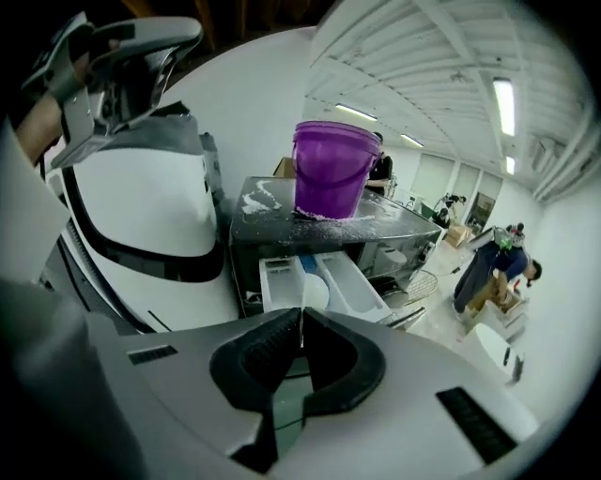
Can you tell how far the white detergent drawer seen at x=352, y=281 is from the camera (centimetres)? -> 21.8 centimetres
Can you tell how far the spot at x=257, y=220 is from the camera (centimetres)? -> 23.1 centimetres
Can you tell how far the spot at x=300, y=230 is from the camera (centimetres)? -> 22.2 centimetres
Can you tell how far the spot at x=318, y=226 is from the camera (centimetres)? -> 23.9 centimetres
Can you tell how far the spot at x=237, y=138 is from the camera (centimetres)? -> 112.4 centimetres
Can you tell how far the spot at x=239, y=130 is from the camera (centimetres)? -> 109.7 centimetres
